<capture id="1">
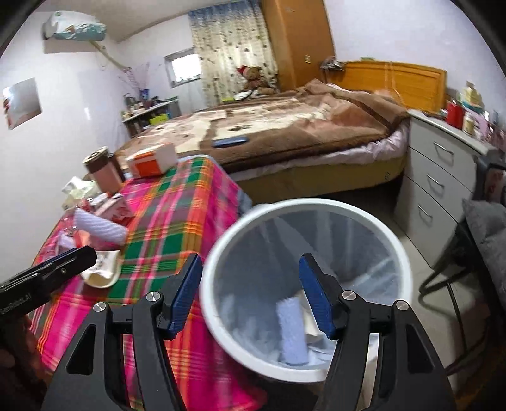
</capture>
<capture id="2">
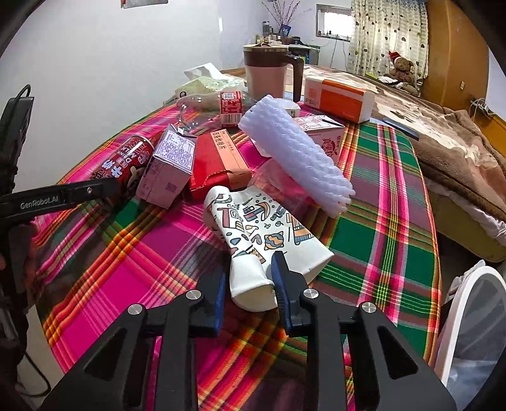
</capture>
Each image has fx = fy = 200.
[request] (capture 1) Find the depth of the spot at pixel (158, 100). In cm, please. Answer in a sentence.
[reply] The spot at pixel (158, 100) is at a depth of 215.2 cm.
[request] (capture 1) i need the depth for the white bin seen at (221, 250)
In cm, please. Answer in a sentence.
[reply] The white bin seen at (221, 250) sits 23.9 cm from the camera.
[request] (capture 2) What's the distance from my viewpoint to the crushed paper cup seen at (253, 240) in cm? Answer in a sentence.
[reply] The crushed paper cup seen at (253, 240) sits 11.9 cm from the camera.
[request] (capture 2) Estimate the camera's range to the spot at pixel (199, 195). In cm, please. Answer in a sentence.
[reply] The depth of the spot at pixel (199, 195) is 17.8 cm.
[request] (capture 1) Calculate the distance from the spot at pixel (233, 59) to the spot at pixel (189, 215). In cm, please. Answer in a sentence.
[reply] Measured in 3D, the distance from the spot at pixel (233, 59) to the spot at pixel (189, 215) is 267.5 cm.
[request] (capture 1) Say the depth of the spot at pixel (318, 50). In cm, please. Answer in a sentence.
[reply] The range from the camera to the spot at pixel (318, 50) is 143.1 cm.
